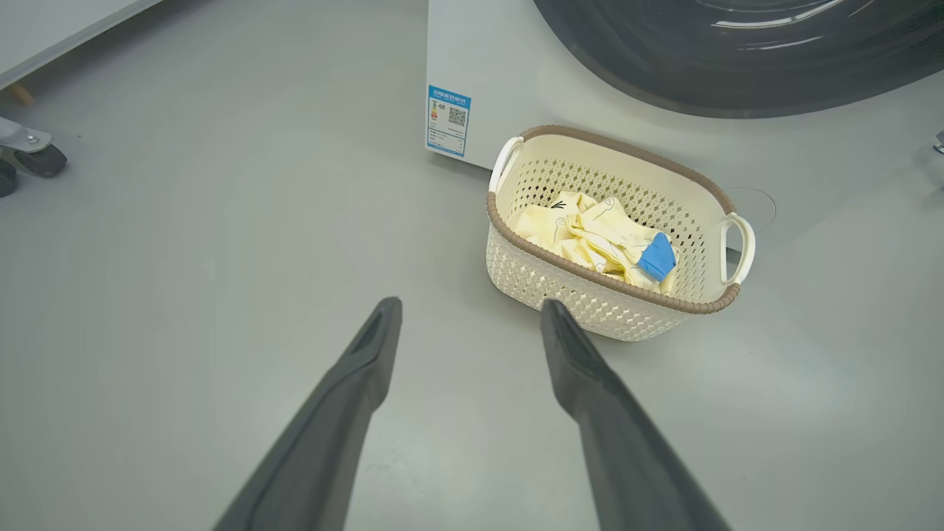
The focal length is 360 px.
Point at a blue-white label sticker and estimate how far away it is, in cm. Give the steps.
Position in the image: (447, 111)
Edges: (427, 118), (468, 123)
Span in pixels = √((468 - 427)² + (123 - 118)²) = 41 px
Real span ≈ 6.5 cm
Depth = focal length · real span / span in pixels = 360 · 6.5 / 41 = 57.1 cm
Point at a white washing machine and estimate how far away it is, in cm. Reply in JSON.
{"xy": [782, 94], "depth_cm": 34.8}
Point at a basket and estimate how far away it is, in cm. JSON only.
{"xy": [555, 159], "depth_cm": 52.1}
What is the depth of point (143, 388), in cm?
38.9
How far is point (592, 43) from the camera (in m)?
0.373
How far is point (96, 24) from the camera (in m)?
0.642
